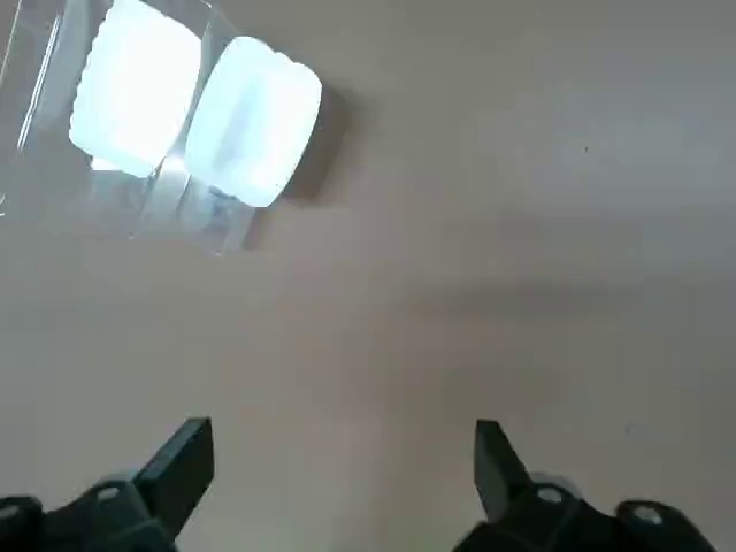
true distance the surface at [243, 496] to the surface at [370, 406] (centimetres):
24
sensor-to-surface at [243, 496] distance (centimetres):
67
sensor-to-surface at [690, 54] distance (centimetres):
53
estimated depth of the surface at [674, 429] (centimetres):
63
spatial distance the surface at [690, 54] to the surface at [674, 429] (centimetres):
49
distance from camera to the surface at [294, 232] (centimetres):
59
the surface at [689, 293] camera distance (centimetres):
59
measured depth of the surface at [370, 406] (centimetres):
64
